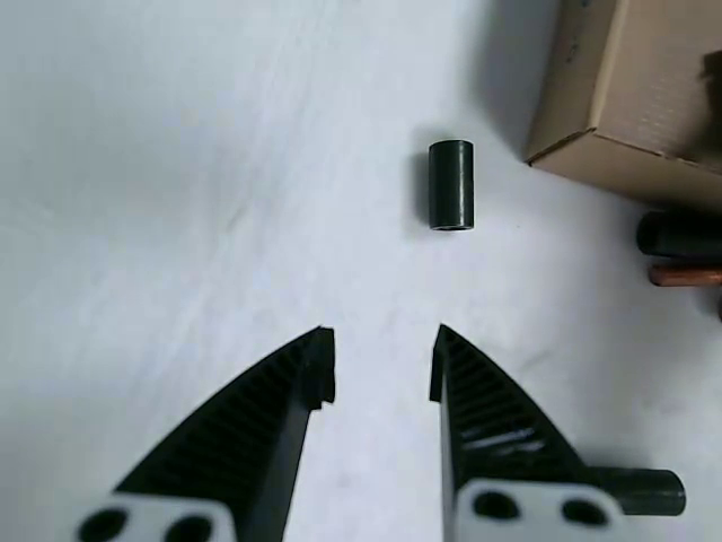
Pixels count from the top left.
teleop here, will the black sleeve seen at <452, 184> fit between the pads at 4 centimeters open? Reply YES or NO. YES.
Roughly how long would you say the black sleeve seen at <452, 184> is, in centimeters? Tell me briefly. 3.7 centimeters, roughly.
How far is the cardboard box seen at <631, 102> located from the black sleeve seen at <452, 184>, in centimeters? Tell me briefly. I get 10.9 centimeters.
Who's farther from the camera here, the cardboard box seen at <631, 102> or the black sleeve seen at <452, 184>? Tell me briefly. That's the cardboard box.
